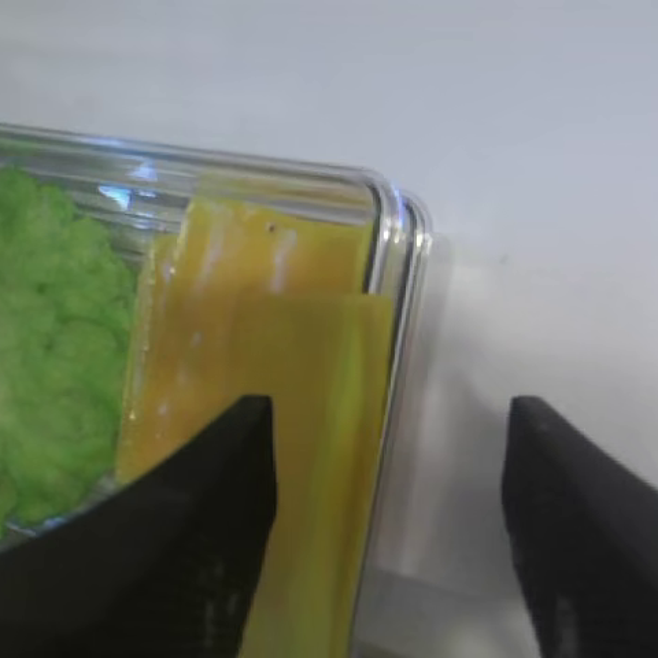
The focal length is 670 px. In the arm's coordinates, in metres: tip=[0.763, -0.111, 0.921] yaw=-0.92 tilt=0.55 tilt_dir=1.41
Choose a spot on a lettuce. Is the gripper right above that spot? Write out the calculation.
Lettuce: pixel (41, 294)
Going straight down, the gripper lands at: (493, 398)
Gap right in the picture ≈ -0.134 m
Gap up in the picture ≈ 0.030 m
Picture right, in the arm's axes = (cos(yaw), sin(yaw)) = (cos(-0.92), sin(-0.92)) = (0.606, -0.796)
Picture up, in the arm's axes = (-sin(yaw), cos(yaw)) = (0.796, 0.606)
Move = gap right · picture right + gap up · picture up = -0.134 · (0.606, -0.796) + 0.030 · (0.796, 0.606) = (-0.057, 0.125) m
Target = tip + move = (0.763, -0.111) + (-0.057, 0.125) = (0.706, 0.014) m
Distance to move = √((-0.057)² + 0.125²) = 0.137 m
Lined up (within 0.02 m)? 0.137 ≥ 0.02, so no
